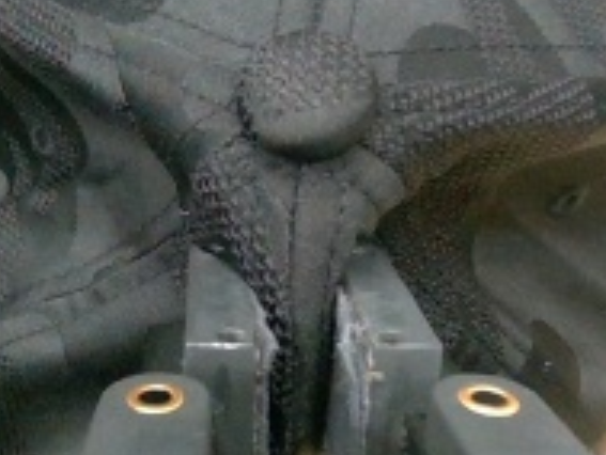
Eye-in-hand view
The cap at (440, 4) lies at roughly 12.2 cm from the camera.
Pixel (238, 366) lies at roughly 8.2 cm from the camera.
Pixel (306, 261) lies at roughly 9.6 cm from the camera.
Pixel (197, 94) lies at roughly 10.5 cm from the camera.
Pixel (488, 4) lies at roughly 12.5 cm from the camera.
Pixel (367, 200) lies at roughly 10.1 cm from the camera.
